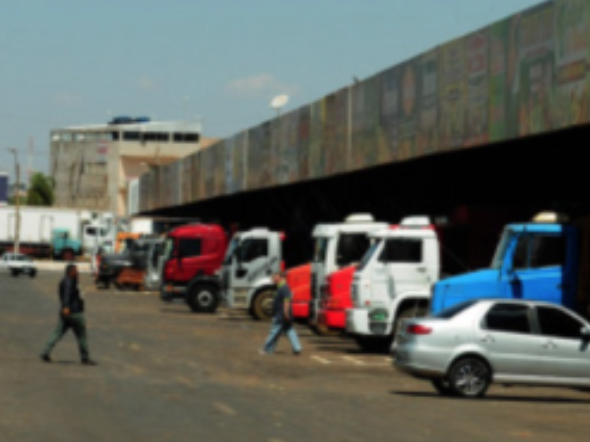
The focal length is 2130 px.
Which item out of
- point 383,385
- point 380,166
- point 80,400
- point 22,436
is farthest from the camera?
point 380,166

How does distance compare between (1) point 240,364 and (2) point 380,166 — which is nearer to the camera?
(1) point 240,364

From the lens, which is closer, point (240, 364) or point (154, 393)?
point (154, 393)

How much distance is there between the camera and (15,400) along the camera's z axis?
96.8ft

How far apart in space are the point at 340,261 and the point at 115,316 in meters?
17.8

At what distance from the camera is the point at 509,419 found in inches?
1139

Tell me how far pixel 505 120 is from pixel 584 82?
606 cm

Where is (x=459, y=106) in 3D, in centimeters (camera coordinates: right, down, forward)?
(405, -282, 5223)

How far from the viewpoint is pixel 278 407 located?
29488 millimetres

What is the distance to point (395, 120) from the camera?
60130 millimetres

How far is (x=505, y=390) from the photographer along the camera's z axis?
3605 centimetres

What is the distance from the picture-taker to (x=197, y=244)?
7661 cm

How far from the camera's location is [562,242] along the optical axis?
3956cm

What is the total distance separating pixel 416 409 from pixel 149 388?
4.81 m

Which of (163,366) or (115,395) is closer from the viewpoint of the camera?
(115,395)

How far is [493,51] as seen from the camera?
48931 millimetres

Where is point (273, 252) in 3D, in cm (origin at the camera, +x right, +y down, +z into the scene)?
(-66, 96, 6593)

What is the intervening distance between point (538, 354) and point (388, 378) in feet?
18.2

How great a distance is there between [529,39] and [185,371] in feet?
41.0

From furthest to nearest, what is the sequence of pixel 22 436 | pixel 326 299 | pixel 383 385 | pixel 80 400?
pixel 326 299 > pixel 383 385 > pixel 80 400 > pixel 22 436

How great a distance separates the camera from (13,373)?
3566 centimetres

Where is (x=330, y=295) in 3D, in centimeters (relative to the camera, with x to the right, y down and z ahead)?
(84, 173, 5001)

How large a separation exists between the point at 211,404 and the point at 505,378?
5792 mm
